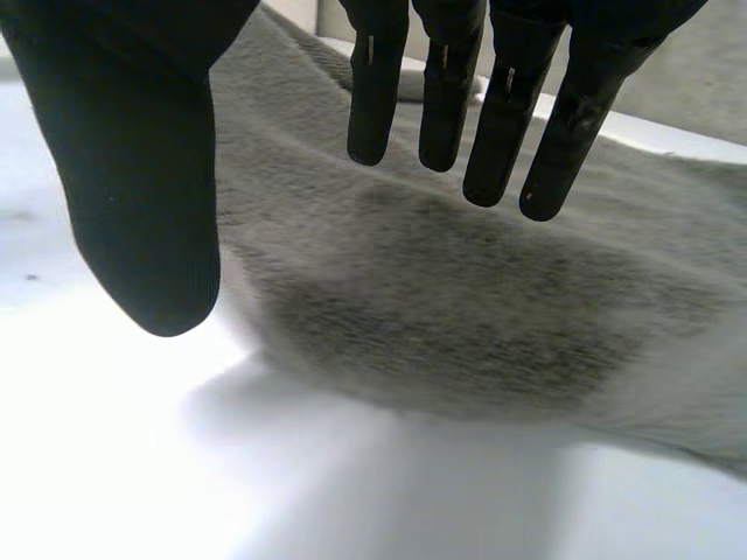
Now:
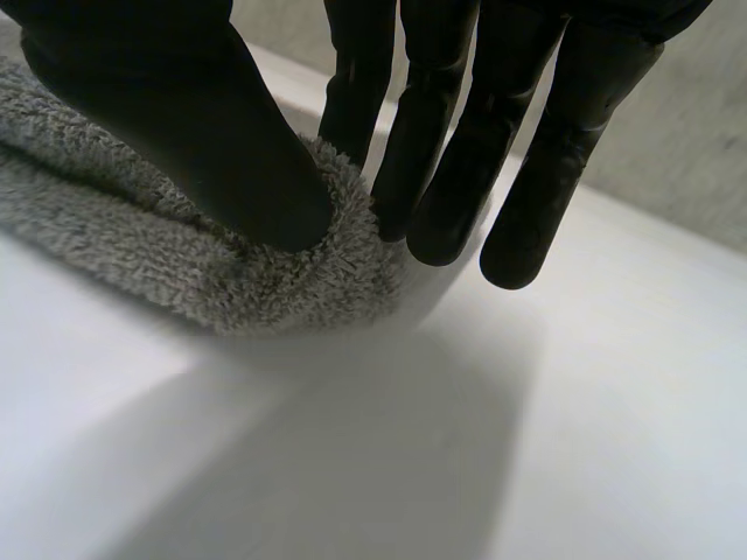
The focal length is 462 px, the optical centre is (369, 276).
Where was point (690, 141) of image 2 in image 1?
out of view
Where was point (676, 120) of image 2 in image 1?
out of view
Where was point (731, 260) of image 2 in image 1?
out of view
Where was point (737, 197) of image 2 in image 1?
out of view
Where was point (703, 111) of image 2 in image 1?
out of view
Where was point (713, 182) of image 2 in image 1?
out of view
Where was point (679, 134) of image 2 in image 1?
out of view
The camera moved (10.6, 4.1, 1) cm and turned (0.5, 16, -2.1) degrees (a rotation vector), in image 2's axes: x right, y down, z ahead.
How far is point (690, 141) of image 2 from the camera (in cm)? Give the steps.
Same point in image 1: out of view, so can't triangulate
Depth ≈ 53.3 cm
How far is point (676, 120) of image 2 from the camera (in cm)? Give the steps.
Same point in image 1: out of view, so can't triangulate
Depth ≈ 53.4 cm
